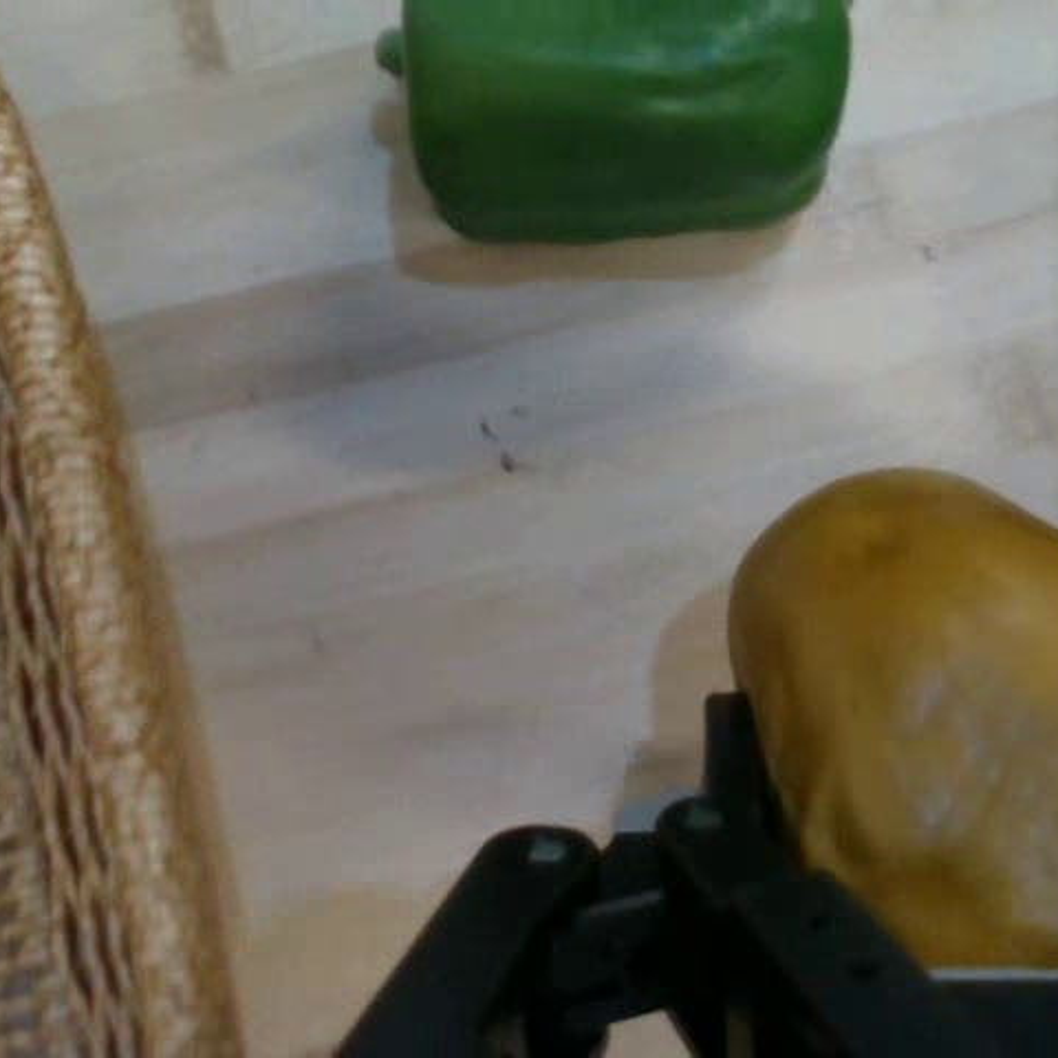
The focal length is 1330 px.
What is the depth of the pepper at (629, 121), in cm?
23.0
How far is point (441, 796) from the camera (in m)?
0.249
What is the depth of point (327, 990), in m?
0.241
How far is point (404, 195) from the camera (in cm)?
27.9
